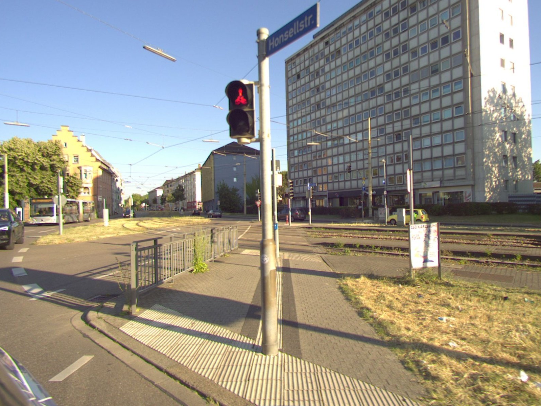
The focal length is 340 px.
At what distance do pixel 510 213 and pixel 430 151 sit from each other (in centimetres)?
1390

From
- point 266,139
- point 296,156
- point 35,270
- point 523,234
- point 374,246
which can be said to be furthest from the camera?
point 296,156

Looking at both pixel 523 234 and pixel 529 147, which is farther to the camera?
pixel 529 147

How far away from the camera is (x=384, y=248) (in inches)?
498

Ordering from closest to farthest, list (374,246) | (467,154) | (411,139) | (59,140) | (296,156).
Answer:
(411,139)
(374,246)
(467,154)
(296,156)
(59,140)

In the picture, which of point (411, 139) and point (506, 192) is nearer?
point (411, 139)

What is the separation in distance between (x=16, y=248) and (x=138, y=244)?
4662mm

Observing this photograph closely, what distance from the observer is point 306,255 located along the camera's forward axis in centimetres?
1133

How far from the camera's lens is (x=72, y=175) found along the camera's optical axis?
228ft

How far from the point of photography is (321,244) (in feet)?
47.8

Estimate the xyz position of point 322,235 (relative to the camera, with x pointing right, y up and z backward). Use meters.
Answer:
(2.98, -1.82, -19.14)

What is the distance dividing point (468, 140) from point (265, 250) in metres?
35.0

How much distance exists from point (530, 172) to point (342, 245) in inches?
1717

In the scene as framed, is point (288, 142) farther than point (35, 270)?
Yes

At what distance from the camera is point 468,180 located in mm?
38179

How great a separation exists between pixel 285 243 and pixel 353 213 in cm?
2982

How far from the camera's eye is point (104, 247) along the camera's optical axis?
48.3 ft

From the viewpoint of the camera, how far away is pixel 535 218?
2842 cm

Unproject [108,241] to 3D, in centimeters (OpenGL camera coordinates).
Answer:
(-822, -189, -1753)

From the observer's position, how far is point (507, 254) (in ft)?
33.6

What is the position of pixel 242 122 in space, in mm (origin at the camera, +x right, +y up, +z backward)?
(-280, 783, -3403)

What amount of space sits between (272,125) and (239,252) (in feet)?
29.7

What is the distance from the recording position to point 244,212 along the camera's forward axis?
70632 millimetres
